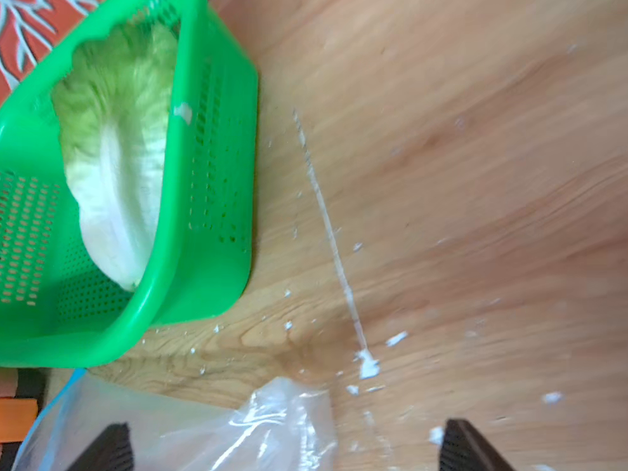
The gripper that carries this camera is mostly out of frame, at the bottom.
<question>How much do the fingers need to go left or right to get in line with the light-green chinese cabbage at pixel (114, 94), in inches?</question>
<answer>left by 5.1</answer>
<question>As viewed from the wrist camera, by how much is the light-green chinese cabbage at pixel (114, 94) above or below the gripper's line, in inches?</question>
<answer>up by 0.6</answer>
